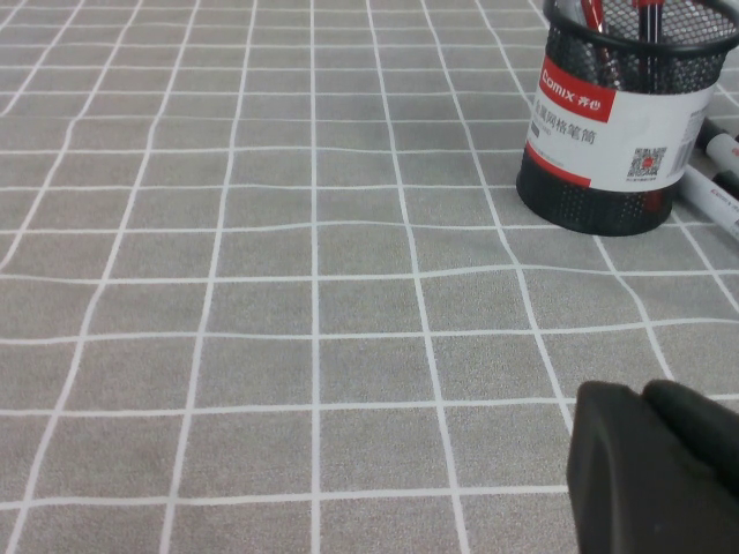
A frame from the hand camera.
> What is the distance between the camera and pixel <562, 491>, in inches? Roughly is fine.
10 inches
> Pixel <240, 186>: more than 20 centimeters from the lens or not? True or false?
true
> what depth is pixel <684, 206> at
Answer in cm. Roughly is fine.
37 centimeters
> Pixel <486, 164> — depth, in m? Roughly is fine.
0.41 meters
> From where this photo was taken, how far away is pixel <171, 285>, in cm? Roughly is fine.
33 centimeters
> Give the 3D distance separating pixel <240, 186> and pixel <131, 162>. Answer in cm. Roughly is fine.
8 centimeters
